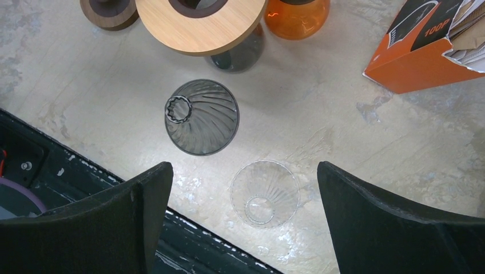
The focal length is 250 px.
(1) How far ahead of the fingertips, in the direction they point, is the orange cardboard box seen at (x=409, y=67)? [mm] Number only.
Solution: 131
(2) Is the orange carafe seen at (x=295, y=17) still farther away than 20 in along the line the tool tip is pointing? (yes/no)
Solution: No
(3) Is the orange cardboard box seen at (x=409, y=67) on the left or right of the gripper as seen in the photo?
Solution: right
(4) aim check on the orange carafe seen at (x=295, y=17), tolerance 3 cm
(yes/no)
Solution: No
